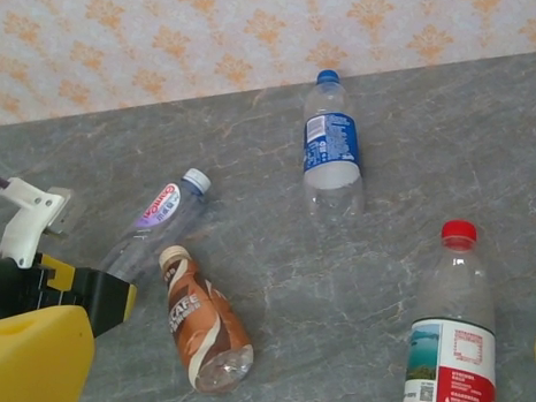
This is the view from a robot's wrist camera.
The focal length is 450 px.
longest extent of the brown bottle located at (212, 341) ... 6 inches
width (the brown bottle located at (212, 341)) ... 2 inches
